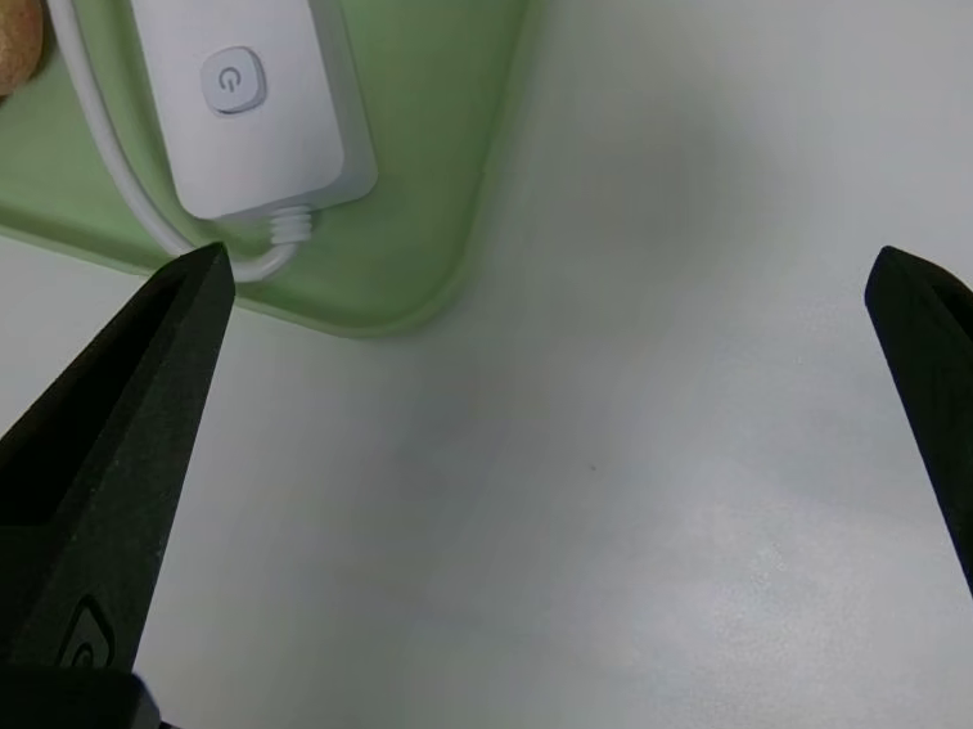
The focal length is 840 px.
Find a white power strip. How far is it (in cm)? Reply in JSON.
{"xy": [247, 59], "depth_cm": 21.4}
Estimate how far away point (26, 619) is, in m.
0.063
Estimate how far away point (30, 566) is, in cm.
6.7
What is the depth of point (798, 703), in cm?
23.2
